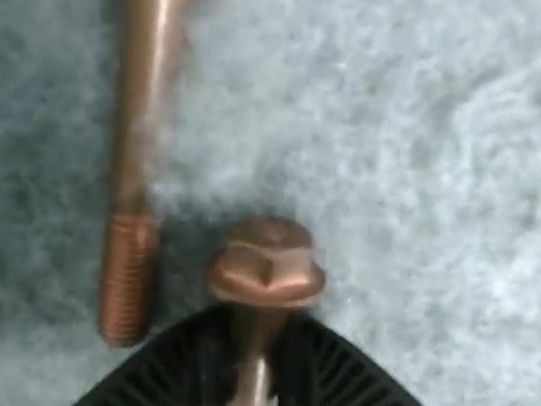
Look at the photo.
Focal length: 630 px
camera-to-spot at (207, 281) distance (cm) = 10
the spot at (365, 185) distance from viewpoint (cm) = 10
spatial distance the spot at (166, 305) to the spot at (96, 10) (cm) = 5
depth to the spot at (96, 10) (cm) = 10
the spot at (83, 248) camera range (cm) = 12
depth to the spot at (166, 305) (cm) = 12
